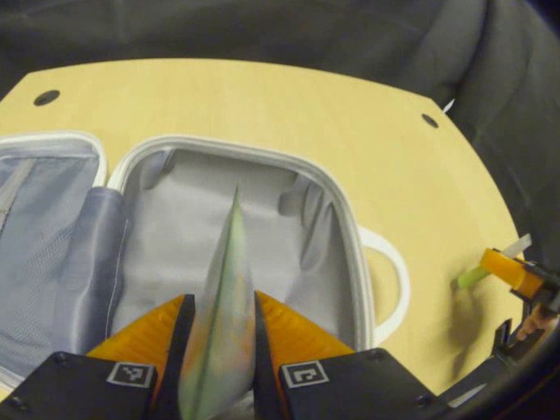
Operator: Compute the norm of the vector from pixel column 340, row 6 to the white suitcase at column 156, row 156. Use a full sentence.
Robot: The direct distance between pixel column 340, row 6 and the white suitcase at column 156, row 156 works out to 77.0 centimeters.
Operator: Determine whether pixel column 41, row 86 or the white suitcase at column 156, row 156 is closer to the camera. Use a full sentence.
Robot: Comparing how far pixel column 41, row 86 and the white suitcase at column 156, row 156 are from the camera, the nearer is the white suitcase at column 156, row 156.
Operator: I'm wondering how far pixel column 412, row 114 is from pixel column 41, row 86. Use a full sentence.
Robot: The straight-line distance between pixel column 41, row 86 and pixel column 412, row 114 is 97.1 centimeters.
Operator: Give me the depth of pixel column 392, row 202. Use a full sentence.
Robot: Pixel column 392, row 202 appears at a camera distance of 38.7 centimeters.
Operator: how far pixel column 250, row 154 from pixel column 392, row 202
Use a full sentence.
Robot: The vector from pixel column 250, row 154 to pixel column 392, row 202 has a length of 24.9 centimeters.
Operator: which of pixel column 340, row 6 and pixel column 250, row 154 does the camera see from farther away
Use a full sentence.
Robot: Between pixel column 340, row 6 and pixel column 250, row 154, the one lying at greater depth is pixel column 340, row 6.
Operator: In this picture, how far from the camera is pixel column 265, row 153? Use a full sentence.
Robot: Along the camera's viewing axis, pixel column 265, row 153 is 27.9 centimeters out.
